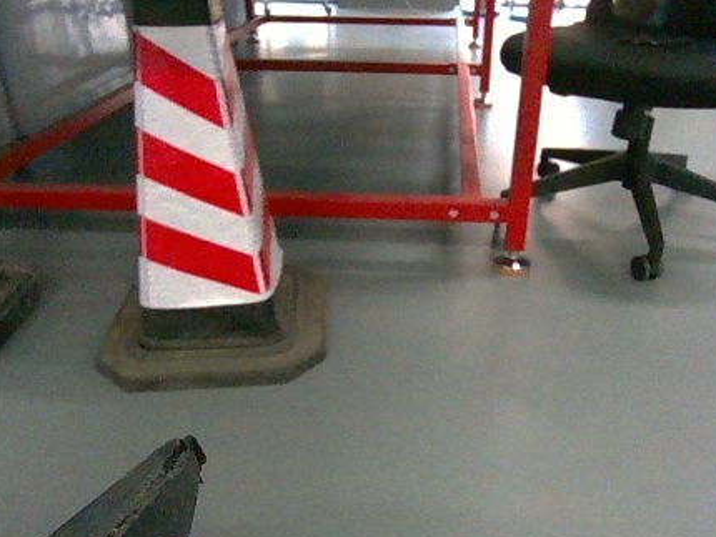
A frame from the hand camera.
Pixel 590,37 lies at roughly 4.5 feet from the camera.
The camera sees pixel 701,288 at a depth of 4.3 feet.
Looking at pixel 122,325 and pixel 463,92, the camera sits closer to pixel 122,325.
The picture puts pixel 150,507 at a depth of 0.3 feet.
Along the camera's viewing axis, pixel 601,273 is 4.5 feet out.
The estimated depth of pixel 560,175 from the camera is 5.0 feet.
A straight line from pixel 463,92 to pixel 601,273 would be 3.2 feet long.
